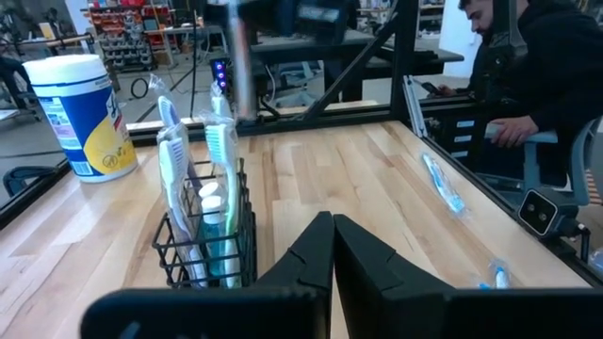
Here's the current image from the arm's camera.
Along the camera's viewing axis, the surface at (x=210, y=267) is 29.0 cm out.
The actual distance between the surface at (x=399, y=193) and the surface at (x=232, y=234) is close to 30.2 cm.
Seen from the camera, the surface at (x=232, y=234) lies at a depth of 26.3 cm.
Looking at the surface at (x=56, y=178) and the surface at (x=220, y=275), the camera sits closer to the surface at (x=220, y=275).
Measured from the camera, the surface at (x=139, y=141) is 70.0 cm away.
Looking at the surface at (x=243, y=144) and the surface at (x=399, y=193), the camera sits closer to the surface at (x=399, y=193).
